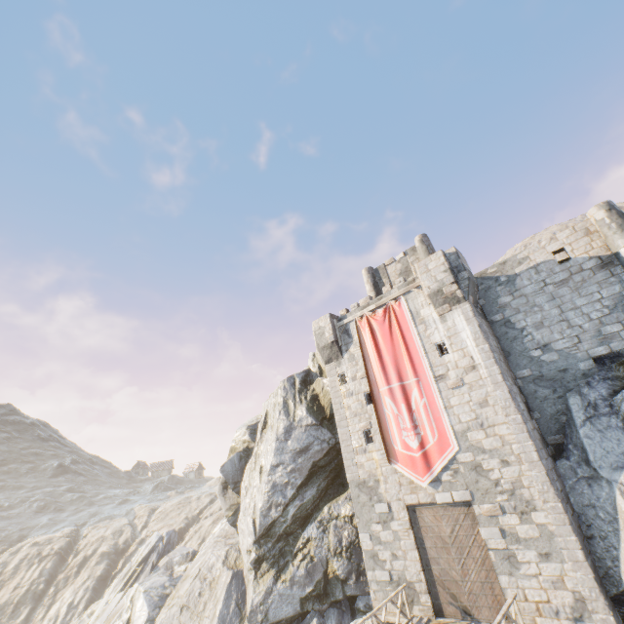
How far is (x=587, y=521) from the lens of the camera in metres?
11.4

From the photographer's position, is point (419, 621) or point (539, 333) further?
point (539, 333)

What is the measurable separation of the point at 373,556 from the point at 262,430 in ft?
40.6

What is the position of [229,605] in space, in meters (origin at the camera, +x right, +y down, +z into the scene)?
(-5.30, 18.92, 20.08)

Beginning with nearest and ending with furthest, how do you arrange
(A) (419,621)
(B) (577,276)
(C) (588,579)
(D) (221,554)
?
(C) (588,579)
(A) (419,621)
(B) (577,276)
(D) (221,554)

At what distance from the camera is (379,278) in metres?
24.6

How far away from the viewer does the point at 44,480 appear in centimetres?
7756

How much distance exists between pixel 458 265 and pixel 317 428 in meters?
12.9

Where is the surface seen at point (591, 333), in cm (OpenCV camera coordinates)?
(1225, 96, 1368)

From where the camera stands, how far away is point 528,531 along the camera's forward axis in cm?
1130

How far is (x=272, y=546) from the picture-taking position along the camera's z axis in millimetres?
18656

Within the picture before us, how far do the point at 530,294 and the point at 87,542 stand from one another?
206 feet

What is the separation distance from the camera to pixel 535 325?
49.6 feet

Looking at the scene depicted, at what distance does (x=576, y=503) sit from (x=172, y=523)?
54747 millimetres

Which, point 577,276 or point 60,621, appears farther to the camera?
point 60,621

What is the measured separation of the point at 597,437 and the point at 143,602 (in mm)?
32664

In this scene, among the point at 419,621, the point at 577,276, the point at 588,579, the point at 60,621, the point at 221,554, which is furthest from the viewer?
the point at 60,621

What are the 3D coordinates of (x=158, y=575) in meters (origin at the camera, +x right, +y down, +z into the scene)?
(-13.64, 23.43, 27.72)

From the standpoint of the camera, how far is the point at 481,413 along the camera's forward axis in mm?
13180

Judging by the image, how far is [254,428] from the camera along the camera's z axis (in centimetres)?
2820

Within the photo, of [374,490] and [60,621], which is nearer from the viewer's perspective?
[374,490]

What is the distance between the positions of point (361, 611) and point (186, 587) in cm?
1531

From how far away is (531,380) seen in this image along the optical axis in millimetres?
14719
